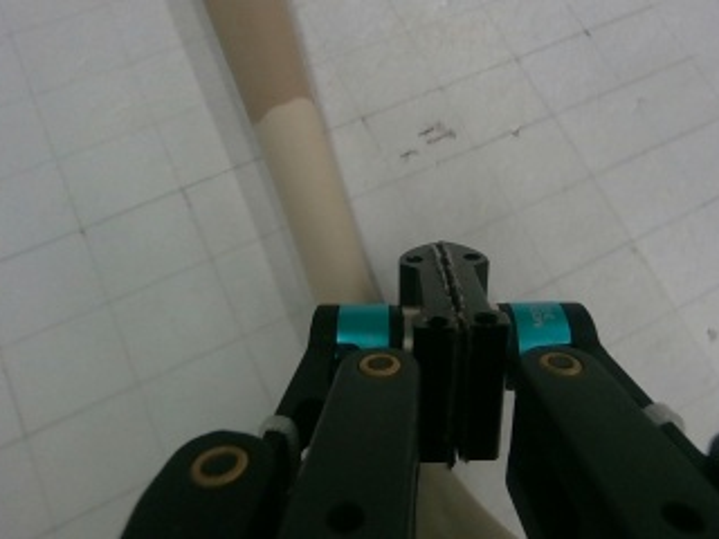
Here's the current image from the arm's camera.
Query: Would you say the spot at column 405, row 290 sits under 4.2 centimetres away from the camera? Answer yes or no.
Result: no
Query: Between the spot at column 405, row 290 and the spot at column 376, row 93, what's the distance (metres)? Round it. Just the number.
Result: 0.06
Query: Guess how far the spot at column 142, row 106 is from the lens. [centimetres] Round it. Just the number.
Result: 13
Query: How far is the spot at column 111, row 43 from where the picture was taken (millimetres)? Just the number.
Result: 131
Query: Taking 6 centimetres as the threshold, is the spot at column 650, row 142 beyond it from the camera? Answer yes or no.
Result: yes
